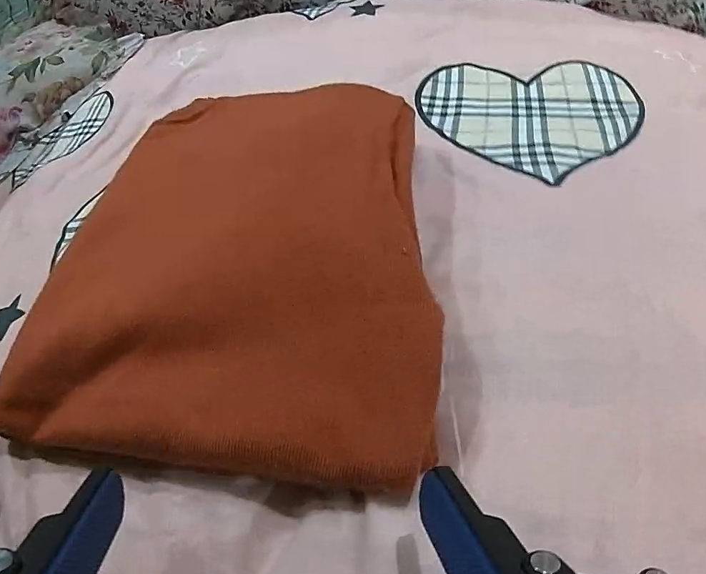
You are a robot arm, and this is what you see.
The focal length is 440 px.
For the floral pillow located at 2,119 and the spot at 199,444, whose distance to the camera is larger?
the floral pillow located at 2,119
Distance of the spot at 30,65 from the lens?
56.1 centimetres
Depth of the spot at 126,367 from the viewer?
19.4 centimetres
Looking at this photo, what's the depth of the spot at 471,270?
26.0 centimetres
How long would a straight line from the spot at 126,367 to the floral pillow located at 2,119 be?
67.4 centimetres
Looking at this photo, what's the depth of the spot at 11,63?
54.7 centimetres
